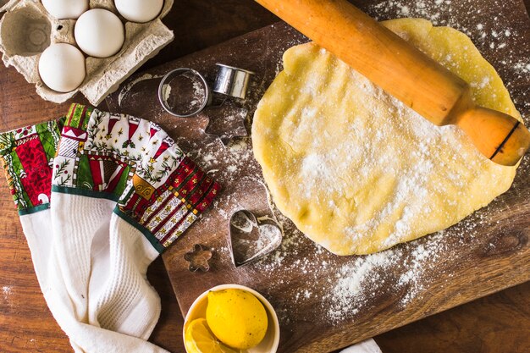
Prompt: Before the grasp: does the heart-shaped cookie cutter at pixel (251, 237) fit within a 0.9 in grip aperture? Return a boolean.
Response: False

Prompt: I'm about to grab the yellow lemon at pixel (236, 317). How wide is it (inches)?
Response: Approximately 2.6 in

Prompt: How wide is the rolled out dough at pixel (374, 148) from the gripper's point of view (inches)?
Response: Approximately 10.2 in

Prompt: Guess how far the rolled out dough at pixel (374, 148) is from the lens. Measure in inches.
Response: Approximately 31.1 in

